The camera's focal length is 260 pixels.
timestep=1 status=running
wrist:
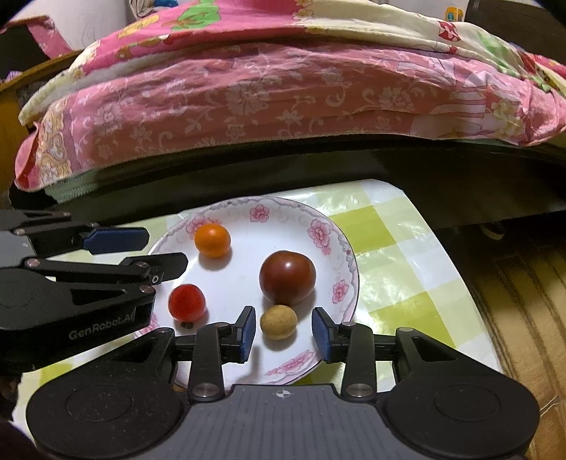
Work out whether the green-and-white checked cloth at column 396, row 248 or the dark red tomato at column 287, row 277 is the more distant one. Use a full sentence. Comparing the dark red tomato at column 287, row 277 and the green-and-white checked cloth at column 396, row 248, the more distant object is the green-and-white checked cloth.
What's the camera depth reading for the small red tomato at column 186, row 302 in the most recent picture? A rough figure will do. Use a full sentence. Along the camera's viewing axis, the small red tomato at column 186, row 302 in the most recent picture is 0.18 m out.
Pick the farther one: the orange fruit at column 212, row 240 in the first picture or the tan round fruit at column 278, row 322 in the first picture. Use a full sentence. Of the orange fruit at column 212, row 240 in the first picture and the tan round fruit at column 278, row 322 in the first picture, the more remote from the camera is the orange fruit.
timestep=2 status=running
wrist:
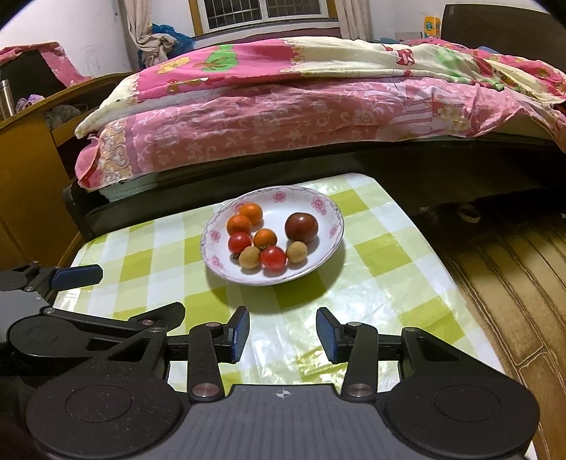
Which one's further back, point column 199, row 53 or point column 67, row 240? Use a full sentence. Of point column 199, row 53 and point column 67, row 240, the camera is farther from point column 67, row 240.
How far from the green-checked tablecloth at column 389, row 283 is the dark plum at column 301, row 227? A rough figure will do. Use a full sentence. The vector from the dark plum at column 301, row 227 to the green-checked tablecloth at column 389, row 283 has a length of 0.12 m.
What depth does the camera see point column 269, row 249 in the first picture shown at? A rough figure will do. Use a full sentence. The camera is separated from point column 269, row 249 in the first picture shown by 0.24 m.
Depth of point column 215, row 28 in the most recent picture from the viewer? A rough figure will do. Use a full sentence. Along the camera's viewing axis, point column 215, row 28 in the most recent picture is 1.96 m out.
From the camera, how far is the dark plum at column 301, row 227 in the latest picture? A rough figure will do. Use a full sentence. Along the camera's viewing axis, the dark plum at column 301, row 227 in the latest picture is 0.31 m out.
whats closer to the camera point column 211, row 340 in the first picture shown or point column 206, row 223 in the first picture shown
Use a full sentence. Of point column 211, row 340 in the first picture shown and point column 206, row 223 in the first picture shown, the shallower in depth is point column 211, row 340 in the first picture shown.
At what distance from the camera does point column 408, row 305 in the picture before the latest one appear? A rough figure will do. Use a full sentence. The depth of point column 408, row 305 in the picture before the latest one is 0.19 m.
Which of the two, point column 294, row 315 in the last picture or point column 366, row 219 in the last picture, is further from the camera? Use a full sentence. Between point column 294, row 315 in the last picture and point column 366, row 219 in the last picture, the more distant from the lens is point column 366, row 219 in the last picture.
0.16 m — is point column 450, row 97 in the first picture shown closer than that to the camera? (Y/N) N
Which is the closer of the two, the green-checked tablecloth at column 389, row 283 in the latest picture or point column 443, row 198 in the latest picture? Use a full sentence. Of the two, the green-checked tablecloth at column 389, row 283 in the latest picture and point column 443, row 198 in the latest picture, the one nearest the camera is the green-checked tablecloth at column 389, row 283 in the latest picture.
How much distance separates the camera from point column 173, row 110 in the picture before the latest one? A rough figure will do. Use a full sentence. Point column 173, row 110 in the picture before the latest one appears at a camera distance of 0.22 m.
